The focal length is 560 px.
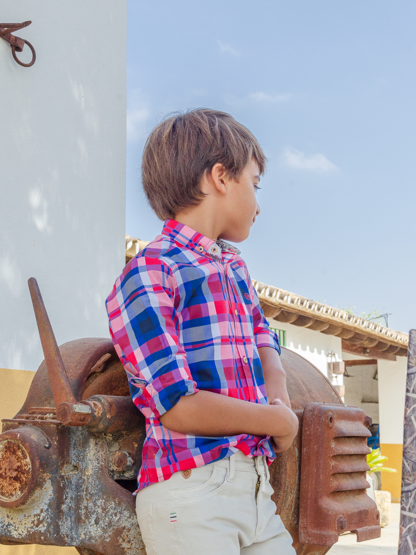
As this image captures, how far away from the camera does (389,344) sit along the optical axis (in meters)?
10.5

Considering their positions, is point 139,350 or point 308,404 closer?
point 139,350

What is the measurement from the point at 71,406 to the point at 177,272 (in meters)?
0.38

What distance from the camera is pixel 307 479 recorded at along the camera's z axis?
62.2 inches

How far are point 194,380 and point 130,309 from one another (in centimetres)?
21

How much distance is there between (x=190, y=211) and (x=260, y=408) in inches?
22.1

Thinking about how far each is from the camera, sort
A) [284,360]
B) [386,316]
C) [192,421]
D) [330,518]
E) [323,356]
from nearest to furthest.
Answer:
[192,421] → [330,518] → [284,360] → [323,356] → [386,316]

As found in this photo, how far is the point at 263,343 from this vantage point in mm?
1620

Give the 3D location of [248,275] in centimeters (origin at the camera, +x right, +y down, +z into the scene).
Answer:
(12, 0, 161)

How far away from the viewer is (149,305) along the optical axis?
1225 millimetres

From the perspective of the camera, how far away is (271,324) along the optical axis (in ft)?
27.0

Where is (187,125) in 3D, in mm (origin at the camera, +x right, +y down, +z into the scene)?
(-57, -415, 1540)

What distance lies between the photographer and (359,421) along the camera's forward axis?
1.76 m

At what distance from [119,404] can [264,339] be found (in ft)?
1.59

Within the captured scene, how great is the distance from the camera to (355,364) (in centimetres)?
1326

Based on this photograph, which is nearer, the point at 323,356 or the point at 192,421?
the point at 192,421

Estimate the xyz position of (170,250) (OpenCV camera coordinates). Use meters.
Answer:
(-0.09, -0.07, 1.39)

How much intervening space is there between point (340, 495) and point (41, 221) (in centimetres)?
215

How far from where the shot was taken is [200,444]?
1.21m

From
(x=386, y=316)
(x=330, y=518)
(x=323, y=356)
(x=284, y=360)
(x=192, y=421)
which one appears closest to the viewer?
(x=192, y=421)

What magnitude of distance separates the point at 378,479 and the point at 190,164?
10581mm

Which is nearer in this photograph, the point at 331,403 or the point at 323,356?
the point at 331,403

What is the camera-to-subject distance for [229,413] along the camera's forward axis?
1213mm
